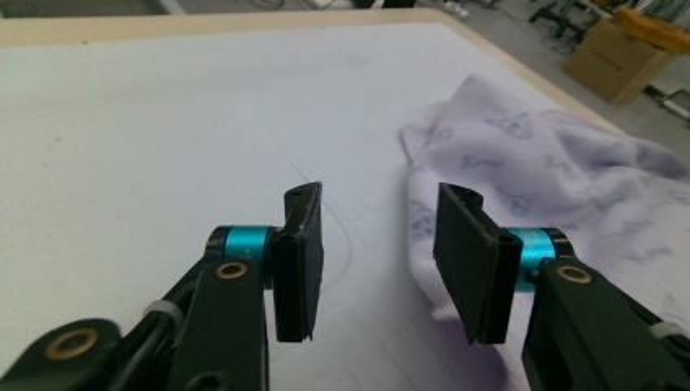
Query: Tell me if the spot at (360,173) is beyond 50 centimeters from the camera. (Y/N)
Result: N
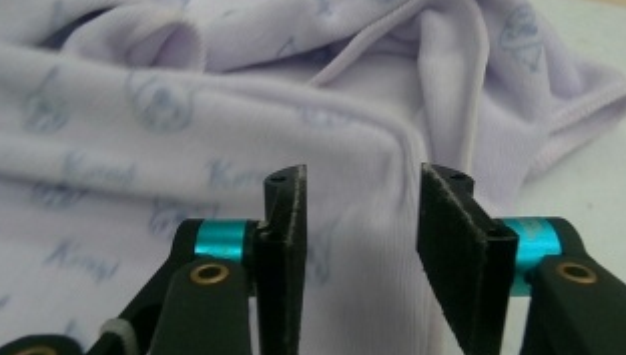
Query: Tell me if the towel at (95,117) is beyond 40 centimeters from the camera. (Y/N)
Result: N
